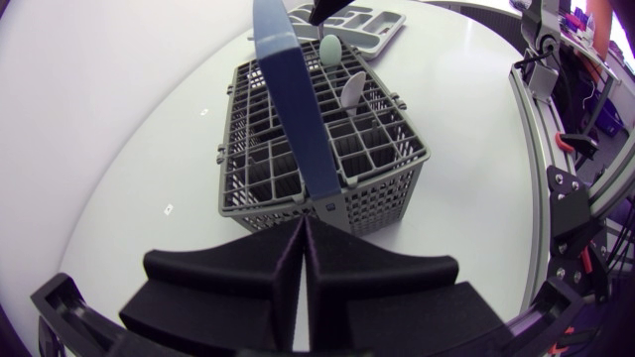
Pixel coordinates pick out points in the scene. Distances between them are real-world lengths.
Q: Let me check the distance from the spot at pixel (354, 19) to the spot at pixel (477, 70). A rough figure will do. Don't use digits.
A: three hundred thirty-six millimetres
Q: The spot at pixel (378, 192) is how far from the spot at pixel (354, 245)? A rough figure will do. Don't use digits.
A: one hundred two millimetres
Q: Can you estimate how far the spot at pixel (499, 184) is from the spot at pixel (390, 214)? A rough figure will do. Don't use digits.
A: one hundred seventy-two millimetres
Q: How far does the spot at pixel (354, 245) lie from the point of view of this shot? A rough figure will do. Don't use digits.
A: sixty-three millimetres
Q: farther from camera: the spot at pixel (354, 19) or the spot at pixel (499, 184)?
A: the spot at pixel (354, 19)
Q: Would you say the spot at pixel (378, 192) sits under 80 millimetres away from the camera? True or false?
A: false
Q: How far away from the viewer does the spot at pixel (137, 110) sit? A rough figure will do. Don't use digits.
A: five hundred twenty millimetres
